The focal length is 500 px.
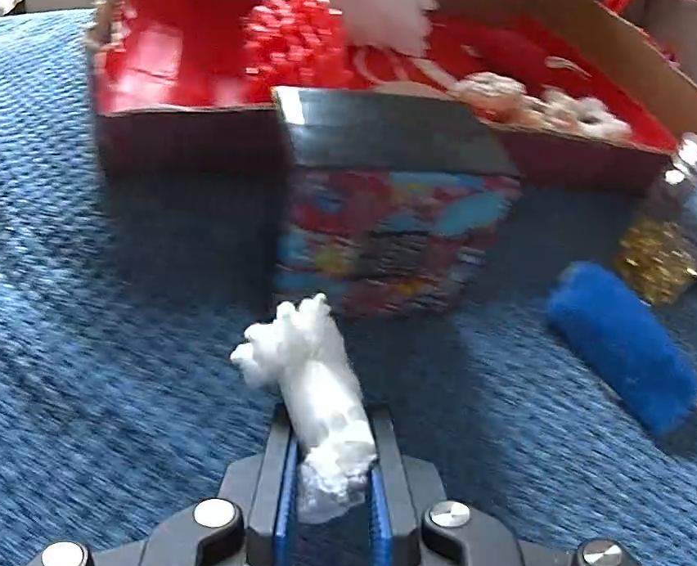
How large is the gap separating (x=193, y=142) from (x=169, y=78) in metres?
0.068

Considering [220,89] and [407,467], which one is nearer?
[407,467]

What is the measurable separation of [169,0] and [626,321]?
0.318m

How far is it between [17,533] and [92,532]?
0.072ft

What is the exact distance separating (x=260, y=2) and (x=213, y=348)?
12.80 inches

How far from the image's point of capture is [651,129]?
12.11 inches

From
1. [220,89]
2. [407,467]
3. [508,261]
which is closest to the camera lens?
[407,467]

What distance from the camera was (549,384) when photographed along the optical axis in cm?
17.1

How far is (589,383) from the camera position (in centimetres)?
17.5

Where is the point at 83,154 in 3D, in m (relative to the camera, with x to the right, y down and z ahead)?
(-0.118, -0.058, 0.197)

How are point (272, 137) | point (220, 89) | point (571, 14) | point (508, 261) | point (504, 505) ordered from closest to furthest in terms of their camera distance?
point (504, 505), point (272, 137), point (508, 261), point (220, 89), point (571, 14)

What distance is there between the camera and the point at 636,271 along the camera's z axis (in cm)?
22.0

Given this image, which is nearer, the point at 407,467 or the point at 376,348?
the point at 407,467

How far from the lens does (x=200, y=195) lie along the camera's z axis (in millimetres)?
193

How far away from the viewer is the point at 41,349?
135 mm

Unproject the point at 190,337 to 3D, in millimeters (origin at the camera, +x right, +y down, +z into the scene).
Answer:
(-50, 17, 153)

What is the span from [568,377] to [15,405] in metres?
0.190

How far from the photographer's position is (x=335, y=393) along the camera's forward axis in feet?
0.347

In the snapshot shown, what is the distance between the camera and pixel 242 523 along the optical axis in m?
0.077

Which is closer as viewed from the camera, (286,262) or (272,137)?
(286,262)

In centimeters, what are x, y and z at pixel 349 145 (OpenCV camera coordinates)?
(0.0, -3.6, 12.7)

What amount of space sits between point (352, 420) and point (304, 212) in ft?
0.181

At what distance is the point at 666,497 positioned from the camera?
0.481 feet
